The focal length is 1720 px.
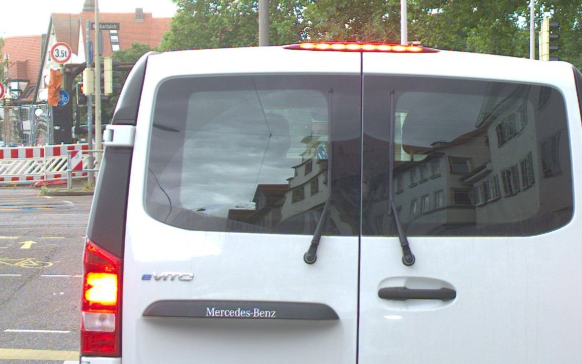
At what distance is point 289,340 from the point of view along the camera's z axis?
18.0ft

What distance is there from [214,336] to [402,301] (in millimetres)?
607

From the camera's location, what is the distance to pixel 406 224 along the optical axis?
5406mm

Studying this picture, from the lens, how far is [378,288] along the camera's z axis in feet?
17.8

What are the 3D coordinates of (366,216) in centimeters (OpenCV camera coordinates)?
(24, 11, 539)

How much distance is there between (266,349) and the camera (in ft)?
17.9

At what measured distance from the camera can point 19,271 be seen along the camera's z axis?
18645mm

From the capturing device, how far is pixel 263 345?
5.43 m

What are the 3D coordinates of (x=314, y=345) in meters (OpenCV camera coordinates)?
(0.07, 0.51, 5.42)

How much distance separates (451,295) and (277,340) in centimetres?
57

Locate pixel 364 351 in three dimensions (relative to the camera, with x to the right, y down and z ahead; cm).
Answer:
(23, 54, 546)

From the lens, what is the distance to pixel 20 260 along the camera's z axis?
1993 cm

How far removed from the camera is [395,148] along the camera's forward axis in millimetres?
5458

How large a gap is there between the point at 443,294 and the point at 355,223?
14.0 inches

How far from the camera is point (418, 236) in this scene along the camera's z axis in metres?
5.46
